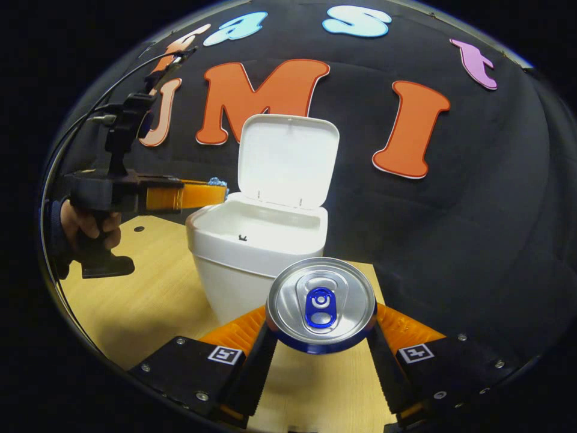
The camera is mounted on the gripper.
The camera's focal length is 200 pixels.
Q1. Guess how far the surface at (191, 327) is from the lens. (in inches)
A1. 12.9 in

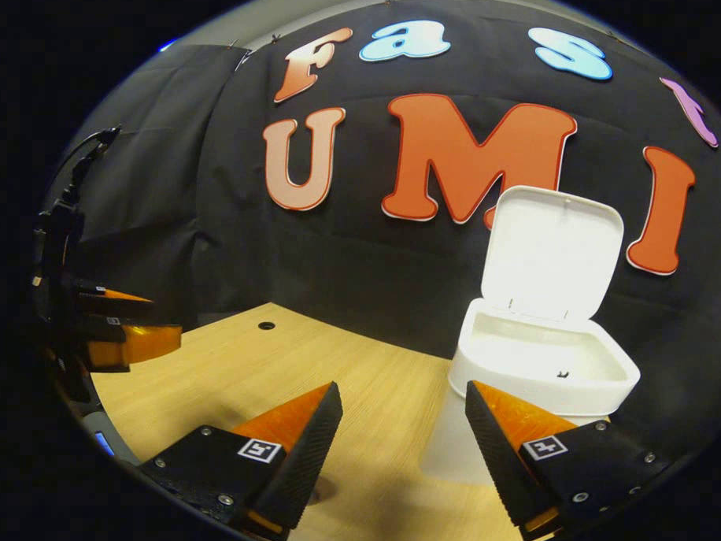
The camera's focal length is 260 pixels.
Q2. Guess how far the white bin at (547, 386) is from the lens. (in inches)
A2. 5.2 in

